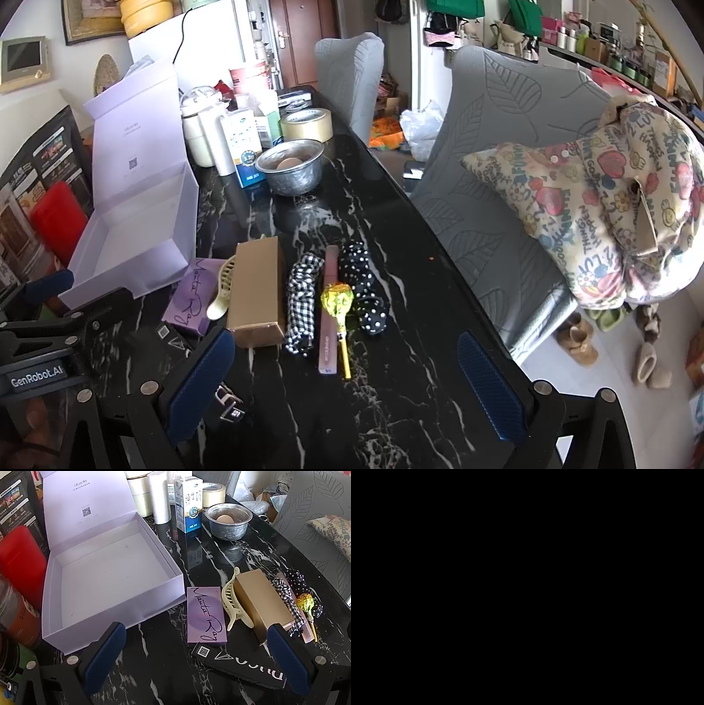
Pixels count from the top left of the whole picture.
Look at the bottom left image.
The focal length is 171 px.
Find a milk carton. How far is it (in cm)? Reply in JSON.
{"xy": [189, 508], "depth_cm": 34.0}
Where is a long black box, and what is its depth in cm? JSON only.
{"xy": [237, 661], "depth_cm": 17.3}
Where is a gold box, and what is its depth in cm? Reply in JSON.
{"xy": [262, 601], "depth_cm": 21.1}
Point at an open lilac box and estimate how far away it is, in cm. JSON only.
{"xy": [107, 575], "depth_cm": 29.5}
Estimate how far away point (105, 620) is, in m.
0.194
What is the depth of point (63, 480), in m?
0.285
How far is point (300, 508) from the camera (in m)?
0.452
